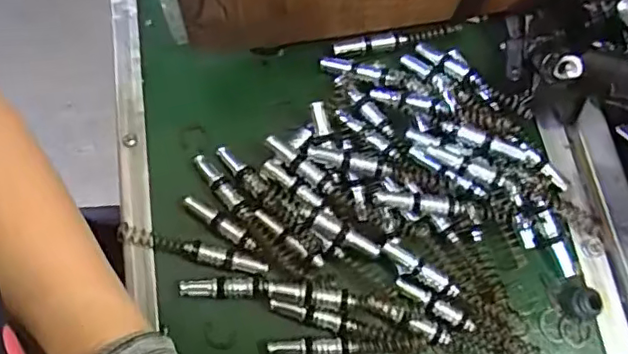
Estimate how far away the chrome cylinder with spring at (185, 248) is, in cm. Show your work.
Edge pixels: (118, 230), (268, 271)
Actual span ≈ 8.8 cm
Apparent span = √((268 − 118)² + (271 − 230)²) = 156 px
Focal length ≈ 570 px
Distance = focal length × actual span / apparent span = 570 × 8.8 / 156 = 32.2 cm
